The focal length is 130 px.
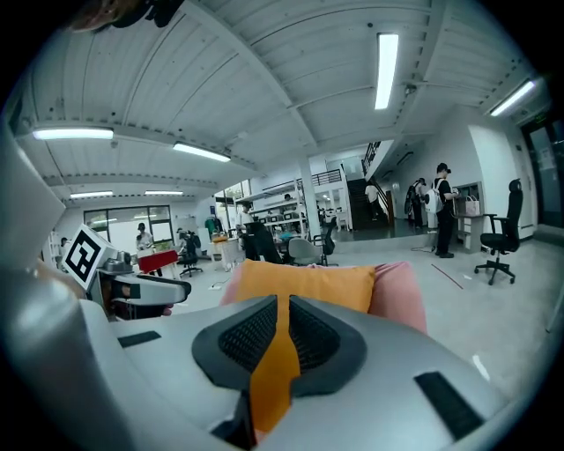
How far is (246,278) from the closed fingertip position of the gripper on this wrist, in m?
0.29

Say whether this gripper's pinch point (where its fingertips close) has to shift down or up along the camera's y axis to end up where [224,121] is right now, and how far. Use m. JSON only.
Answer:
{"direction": "up", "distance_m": 1.828}

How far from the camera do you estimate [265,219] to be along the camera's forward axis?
336.6 cm

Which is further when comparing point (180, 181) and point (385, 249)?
point (180, 181)

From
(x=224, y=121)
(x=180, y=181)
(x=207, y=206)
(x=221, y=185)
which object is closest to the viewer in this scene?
(x=224, y=121)

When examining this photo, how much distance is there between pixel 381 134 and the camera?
2195mm

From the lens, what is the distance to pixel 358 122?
209.1 cm

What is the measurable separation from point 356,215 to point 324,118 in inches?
152.06

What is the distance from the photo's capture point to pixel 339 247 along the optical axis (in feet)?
10.33

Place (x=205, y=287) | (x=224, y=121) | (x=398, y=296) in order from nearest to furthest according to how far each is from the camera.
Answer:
(x=398, y=296) → (x=224, y=121) → (x=205, y=287)

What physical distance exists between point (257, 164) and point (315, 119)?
2.10 meters

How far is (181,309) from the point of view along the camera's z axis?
1528mm

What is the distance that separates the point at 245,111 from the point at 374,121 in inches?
99.85

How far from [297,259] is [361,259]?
1565mm

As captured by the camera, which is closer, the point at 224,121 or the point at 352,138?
the point at 224,121

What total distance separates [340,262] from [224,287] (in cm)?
229.3

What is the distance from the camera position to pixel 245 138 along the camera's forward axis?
2367 mm

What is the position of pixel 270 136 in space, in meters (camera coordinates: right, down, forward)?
(-0.247, -1.927, 2.435)

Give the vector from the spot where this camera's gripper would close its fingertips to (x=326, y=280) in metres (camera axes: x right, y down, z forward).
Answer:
(0.113, 0.074, 0.196)

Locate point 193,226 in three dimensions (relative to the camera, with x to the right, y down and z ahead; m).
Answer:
(-3.607, -0.067, 4.773)

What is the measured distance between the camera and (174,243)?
4517 millimetres

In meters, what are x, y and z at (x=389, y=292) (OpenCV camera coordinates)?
(0.255, 0.155, 0.250)

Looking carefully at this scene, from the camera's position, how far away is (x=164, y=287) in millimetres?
139

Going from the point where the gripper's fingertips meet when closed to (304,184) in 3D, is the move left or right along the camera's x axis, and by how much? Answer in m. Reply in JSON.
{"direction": "right", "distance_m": 0.545}

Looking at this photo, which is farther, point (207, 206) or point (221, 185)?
point (207, 206)

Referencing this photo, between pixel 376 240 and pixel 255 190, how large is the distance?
4.73 metres

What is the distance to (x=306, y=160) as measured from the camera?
3.08 metres
